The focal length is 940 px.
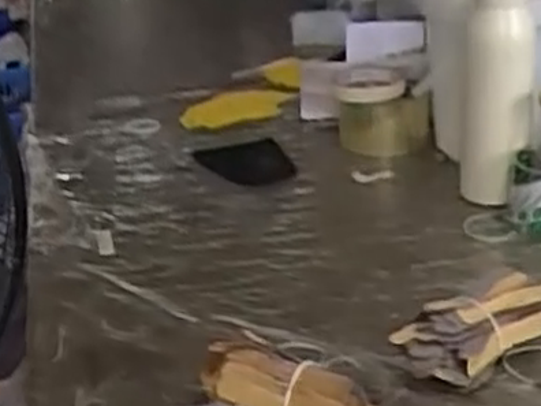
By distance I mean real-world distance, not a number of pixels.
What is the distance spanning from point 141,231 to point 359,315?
27.6cm

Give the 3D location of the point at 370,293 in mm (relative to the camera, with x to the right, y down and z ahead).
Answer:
(85, 77, 802)

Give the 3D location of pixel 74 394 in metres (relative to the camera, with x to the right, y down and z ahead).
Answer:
(-0.141, 0.138, 0.669)

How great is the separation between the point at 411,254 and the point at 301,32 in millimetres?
854

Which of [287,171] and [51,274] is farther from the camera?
[287,171]

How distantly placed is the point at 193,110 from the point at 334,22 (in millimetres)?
395

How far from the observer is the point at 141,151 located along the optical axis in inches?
45.96

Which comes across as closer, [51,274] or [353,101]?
[51,274]

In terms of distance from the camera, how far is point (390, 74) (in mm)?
1108

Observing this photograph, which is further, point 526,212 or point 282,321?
point 526,212

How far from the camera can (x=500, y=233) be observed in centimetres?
88.3

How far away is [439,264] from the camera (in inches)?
32.63

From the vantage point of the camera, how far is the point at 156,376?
69.4 centimetres

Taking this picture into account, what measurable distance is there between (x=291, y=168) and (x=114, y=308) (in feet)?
1.081

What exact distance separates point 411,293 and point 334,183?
0.238 m

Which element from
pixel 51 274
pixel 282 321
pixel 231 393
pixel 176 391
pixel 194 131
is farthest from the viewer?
pixel 194 131

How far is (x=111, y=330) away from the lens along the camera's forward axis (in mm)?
773

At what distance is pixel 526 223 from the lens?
2.906ft

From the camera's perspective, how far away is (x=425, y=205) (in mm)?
949

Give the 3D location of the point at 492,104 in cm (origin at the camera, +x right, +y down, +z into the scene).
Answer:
(21.9, -9.7, 94.8)

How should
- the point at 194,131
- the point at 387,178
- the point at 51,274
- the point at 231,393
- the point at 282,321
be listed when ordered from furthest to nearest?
the point at 194,131 > the point at 387,178 > the point at 51,274 > the point at 282,321 > the point at 231,393

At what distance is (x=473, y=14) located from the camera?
890 millimetres

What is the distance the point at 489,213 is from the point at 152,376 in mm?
398
